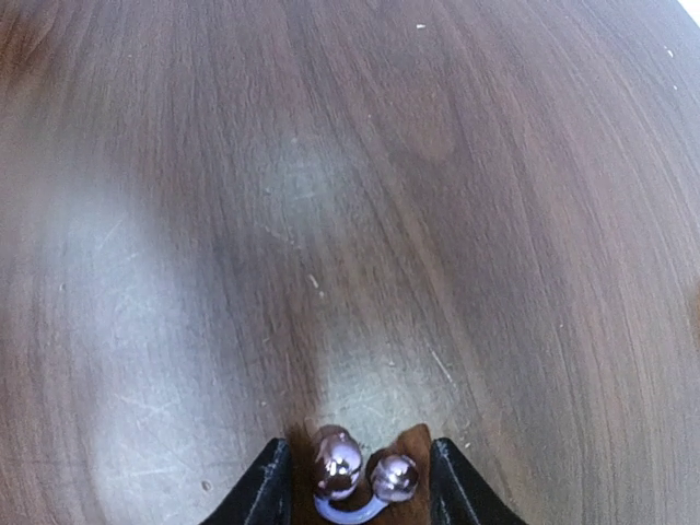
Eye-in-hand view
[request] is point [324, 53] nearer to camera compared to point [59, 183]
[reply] No
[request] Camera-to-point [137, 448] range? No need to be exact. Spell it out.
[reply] Three inches
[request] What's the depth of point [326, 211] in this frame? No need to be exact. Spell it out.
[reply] Five inches
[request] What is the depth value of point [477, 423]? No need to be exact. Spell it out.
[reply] Four inches
